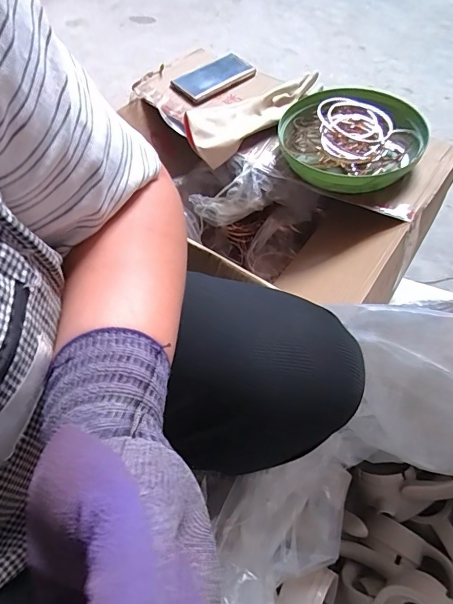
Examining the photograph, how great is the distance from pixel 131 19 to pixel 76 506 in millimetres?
2511

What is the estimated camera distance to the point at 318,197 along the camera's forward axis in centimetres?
83.2

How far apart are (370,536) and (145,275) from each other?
54.9cm

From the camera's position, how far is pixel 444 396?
0.387 meters

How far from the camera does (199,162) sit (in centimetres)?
79.8

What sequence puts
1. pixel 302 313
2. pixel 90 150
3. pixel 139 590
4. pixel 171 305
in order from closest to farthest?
pixel 139 590 < pixel 90 150 < pixel 171 305 < pixel 302 313

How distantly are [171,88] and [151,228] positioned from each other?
60.0 centimetres

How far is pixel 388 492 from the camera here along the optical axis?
60.7cm

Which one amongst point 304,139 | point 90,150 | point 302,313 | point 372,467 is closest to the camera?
point 90,150

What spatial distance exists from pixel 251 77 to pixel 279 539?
0.801 meters

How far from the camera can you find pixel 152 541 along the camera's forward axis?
0.127 m

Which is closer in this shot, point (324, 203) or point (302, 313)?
point (302, 313)

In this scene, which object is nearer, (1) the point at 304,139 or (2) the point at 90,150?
(2) the point at 90,150

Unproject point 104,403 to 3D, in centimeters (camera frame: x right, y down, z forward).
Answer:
(-5.5, 4.6, 18.7)

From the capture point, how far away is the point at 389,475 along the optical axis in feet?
2.015

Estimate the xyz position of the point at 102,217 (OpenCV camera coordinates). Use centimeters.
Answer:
(-7.8, -5.3, 26.0)

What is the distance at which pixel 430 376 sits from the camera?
39.1 centimetres

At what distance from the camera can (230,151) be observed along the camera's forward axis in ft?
2.277

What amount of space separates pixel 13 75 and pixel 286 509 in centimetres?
52.4

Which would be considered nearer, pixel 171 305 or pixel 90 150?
pixel 90 150

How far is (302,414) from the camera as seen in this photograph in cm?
40.2

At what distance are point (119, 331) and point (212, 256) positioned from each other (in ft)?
1.105

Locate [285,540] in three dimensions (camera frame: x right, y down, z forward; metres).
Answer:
(0.075, 0.301, 0.520)
